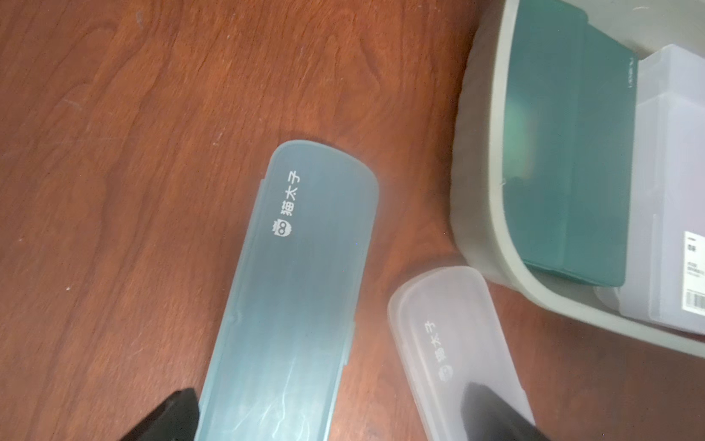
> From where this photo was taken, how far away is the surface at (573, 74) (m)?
I'd estimate 0.246 meters.
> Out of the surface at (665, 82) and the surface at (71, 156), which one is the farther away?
The surface at (665, 82) is further away.
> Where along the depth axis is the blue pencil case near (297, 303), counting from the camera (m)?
Around 0.171 meters.
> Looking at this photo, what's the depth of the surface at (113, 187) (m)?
Estimated at 0.159 meters.
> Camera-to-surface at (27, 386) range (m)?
Maybe 0.134 meters.
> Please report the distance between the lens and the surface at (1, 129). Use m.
0.146 meters or so.
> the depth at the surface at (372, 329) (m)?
Its depth is about 0.196 meters.
